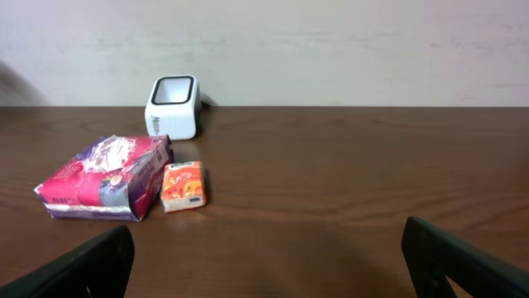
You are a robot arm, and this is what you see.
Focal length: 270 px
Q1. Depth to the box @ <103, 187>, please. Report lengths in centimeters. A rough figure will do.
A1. 30 cm

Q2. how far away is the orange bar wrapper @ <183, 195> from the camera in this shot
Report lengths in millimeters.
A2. 322 mm

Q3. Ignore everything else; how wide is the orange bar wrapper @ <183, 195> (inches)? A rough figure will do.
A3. 2 in

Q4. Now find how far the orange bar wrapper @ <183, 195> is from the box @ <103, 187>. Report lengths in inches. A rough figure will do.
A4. 3 in

